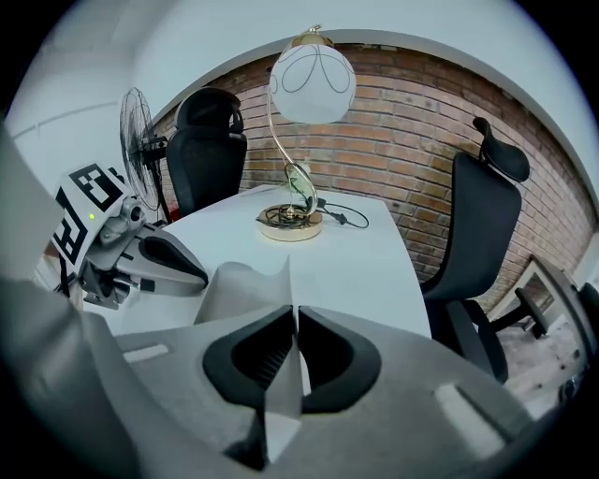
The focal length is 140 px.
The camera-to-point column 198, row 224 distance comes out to 34.0 centimeters.
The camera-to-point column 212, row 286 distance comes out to 18.1 centimeters.
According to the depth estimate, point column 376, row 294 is 18.1 centimeters from the camera.
